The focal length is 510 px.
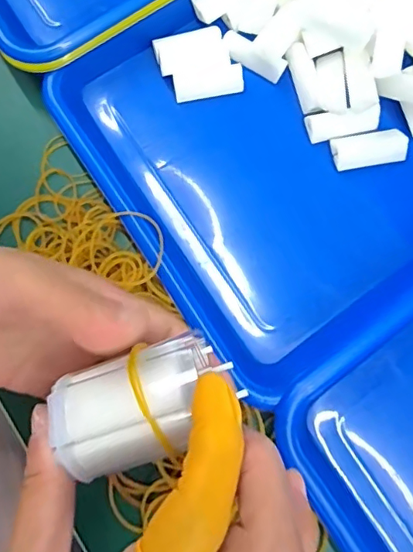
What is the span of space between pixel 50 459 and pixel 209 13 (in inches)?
10.64

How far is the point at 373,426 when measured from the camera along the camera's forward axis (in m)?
0.326

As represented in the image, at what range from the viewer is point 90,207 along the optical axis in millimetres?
317

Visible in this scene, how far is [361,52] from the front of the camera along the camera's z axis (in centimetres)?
29.9

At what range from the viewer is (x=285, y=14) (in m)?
0.308

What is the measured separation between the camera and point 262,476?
187mm

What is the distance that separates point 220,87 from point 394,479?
0.250m

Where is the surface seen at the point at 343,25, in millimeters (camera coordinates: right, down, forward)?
(89, -162, 302)

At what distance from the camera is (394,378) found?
330 millimetres

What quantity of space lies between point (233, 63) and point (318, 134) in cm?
7.2

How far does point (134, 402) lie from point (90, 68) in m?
0.218

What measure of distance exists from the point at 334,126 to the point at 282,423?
17.4 centimetres

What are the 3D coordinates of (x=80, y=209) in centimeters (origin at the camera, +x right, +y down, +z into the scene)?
(-8.0, -4.6, 31.7)

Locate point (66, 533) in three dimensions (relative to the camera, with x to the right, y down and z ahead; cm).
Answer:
(-5.1, 8.5, 20.9)

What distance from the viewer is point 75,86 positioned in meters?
0.312

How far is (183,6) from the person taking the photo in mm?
310

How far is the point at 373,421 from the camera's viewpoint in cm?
32.6
